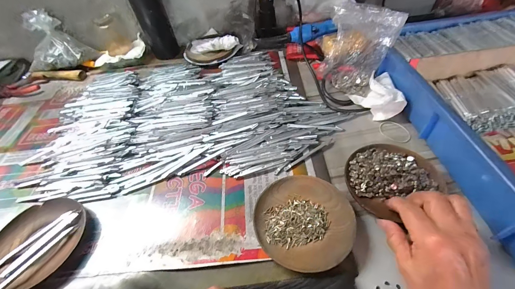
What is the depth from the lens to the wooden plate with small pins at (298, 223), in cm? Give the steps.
Edge pixels: (253, 223), (356, 223)
Physical span parallel to the image plane ≈ 12.5 cm
Span in the image = 356 - 253 = 103 px
Focal length ≈ 240 px
Depth = focal length × physical span / span in the image = 240 × 12.5 / 103 = 29.1 cm
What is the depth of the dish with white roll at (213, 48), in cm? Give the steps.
Edge pixels: (183, 55), (243, 45)
Physical span parallel to the image plane ≈ 14.0 cm
Span in the image = √((243 - 183)² + (55 - 45)²) = 61 px
Depth = focal length × physical span / span in the image = 240 × 14.0 / 61 = 55.1 cm
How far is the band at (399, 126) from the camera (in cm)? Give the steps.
Edge pixels: (379, 124), (411, 139)
Physical span parallel to the image plane ≈ 5.6 cm
Span in the image = √((411 - 379)² + (139 - 124)²) = 35 px
Depth = focal length × physical span / span in the image = 240 × 5.6 / 35 = 38.4 cm
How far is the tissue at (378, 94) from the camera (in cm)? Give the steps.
Edge pixels: (350, 100), (387, 72)
Physical span parallel to the image plane ≈ 7.8 cm
Span in the image = √((387 - 350)² + (100 - 72)²) = 46 px
Depth = focal length × physical span / span in the image = 240 × 7.8 / 46 = 40.7 cm
